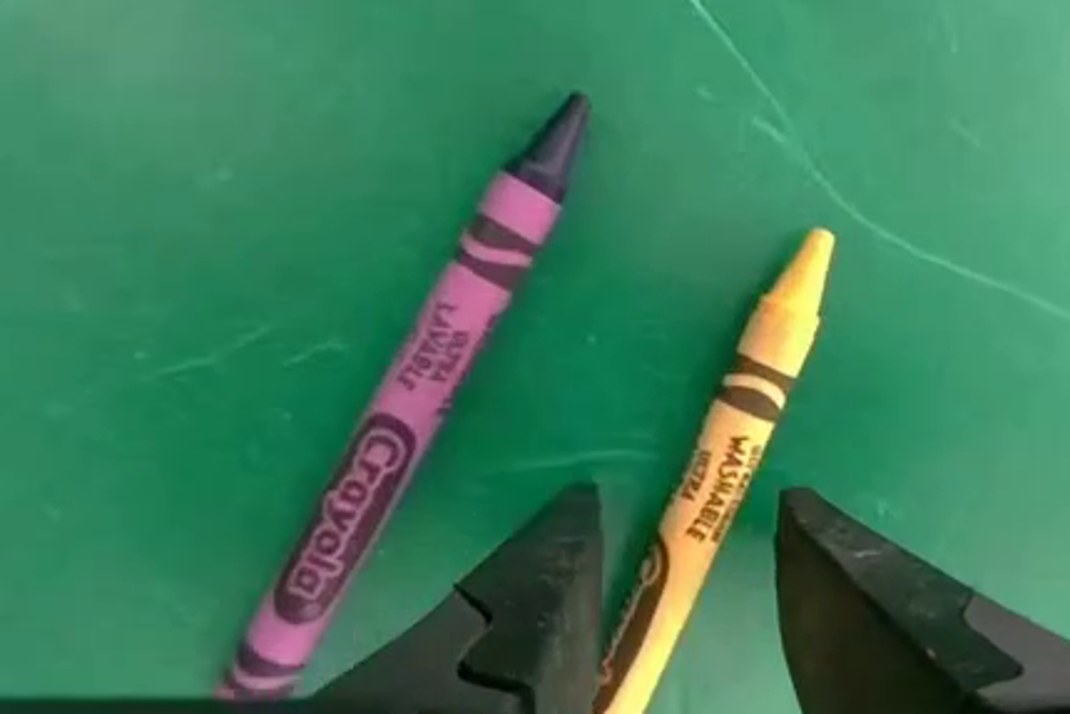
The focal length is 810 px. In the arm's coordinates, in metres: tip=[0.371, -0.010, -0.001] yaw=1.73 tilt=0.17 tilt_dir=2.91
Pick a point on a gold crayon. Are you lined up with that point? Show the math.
Gold crayon: pixel (705, 491)
Going straight down, the gripper lands at: (706, 532)
Error right in the picture ~ -0.001 m
Error up in the picture ~ 0.007 m
Picture right, in the arm's axes = (cos(yaw), sin(yaw)) = (cos(1.73), sin(1.73)) = (-0.159, 0.987)
Picture up, in the arm's axes = (-sin(yaw), cos(yaw)) = (-0.987, -0.159)
Move = error right * picture right + error up * picture up = -0.001 * (-0.159, 0.987) + 0.007 * (-0.987, -0.159) = (-0.007, -0.002) m
Goal = tip + move = (0.371, -0.010) + (-0.007, -0.002) = (0.364, -0.012) m
Length of the move = sqrt((-0.007)**2 + (-0.002)**2) = 0.007 m
Lined up (within 0.02 m)? 0.007 < 0.02, so yes
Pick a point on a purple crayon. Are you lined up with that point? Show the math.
Purple crayon: pixel (406, 439)
Going straight down, the gripper lands at: (706, 532)
Error right in the picture ~ -0.038 m
Error up in the picture ~ 0.015 m
Picture right, in the arm's axes = (cos(yaw), sin(yaw)) = (cos(1.73), sin(1.73)) = (-0.159, 0.987)
Picture up, in the arm's axes = (-sin(yaw), cos(yaw)) = (-0.987, -0.159)
Move = error right * picture right + error up * picture up = -0.038 * (-0.159, 0.987) + 0.015 * (-0.987, -0.159) = (-0.009, -0.040) m
Goal = tip + move = (0.371, -0.010) + (-0.009, -0.040) = (0.362, -0.050) m
Length of the move = sqrt((-0.009)**2 + (-0.040)**2) = 0.041 m
Lined up (within 0.02 m)? 0.041 >= 0.02, so no
